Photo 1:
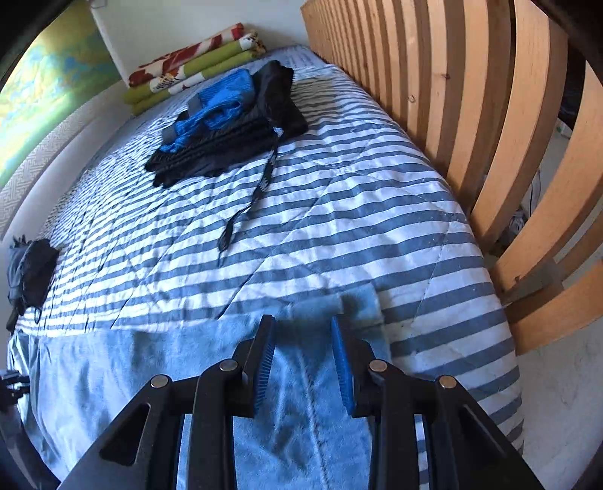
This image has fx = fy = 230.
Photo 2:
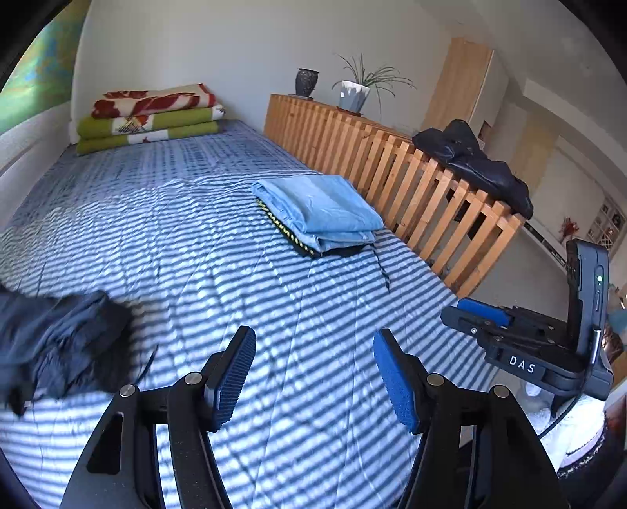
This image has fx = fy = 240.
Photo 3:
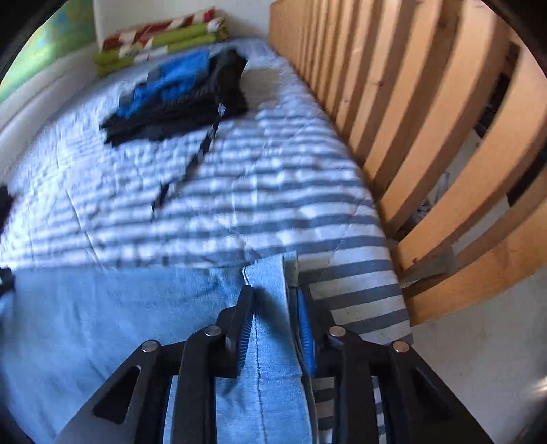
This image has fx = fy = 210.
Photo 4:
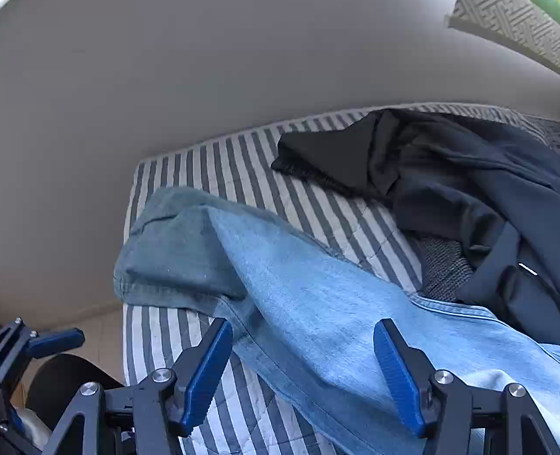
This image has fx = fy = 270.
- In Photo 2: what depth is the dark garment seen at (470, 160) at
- I'd say 46.6 centimeters.
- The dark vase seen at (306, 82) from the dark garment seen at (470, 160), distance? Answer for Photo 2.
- About 108.8 centimeters, straight-line.
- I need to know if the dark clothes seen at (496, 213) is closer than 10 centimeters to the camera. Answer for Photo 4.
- No.
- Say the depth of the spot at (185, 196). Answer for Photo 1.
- 23.6 centimeters.
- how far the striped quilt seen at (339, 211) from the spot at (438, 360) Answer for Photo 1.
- Around 12.3 centimeters, point to point.
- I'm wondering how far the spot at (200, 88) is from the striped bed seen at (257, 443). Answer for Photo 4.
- Roughly 43.8 centimeters in a straight line.
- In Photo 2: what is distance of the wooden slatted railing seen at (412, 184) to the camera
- Roughly 63.6 centimeters.
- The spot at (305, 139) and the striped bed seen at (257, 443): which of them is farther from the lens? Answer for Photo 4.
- The spot at (305, 139).
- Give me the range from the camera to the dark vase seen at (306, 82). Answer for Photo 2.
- The camera is 108.8 centimeters from the dark vase seen at (306, 82).
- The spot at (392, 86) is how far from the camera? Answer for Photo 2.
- Maybe 211.4 centimeters.
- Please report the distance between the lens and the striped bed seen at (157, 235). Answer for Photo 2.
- Around 47.1 centimeters.
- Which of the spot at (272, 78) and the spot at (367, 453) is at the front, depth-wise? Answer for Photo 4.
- That's the spot at (367, 453).
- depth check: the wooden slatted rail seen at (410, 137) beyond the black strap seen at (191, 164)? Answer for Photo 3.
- No.
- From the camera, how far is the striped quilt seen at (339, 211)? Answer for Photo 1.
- It's 17.3 centimeters away.
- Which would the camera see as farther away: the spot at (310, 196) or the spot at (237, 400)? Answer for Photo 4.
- I'd go with the spot at (310, 196).
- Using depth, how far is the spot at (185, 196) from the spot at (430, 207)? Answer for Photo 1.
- Looks like 24.5 centimeters.
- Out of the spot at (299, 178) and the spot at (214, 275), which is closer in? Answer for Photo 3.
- The spot at (214, 275) is closer.
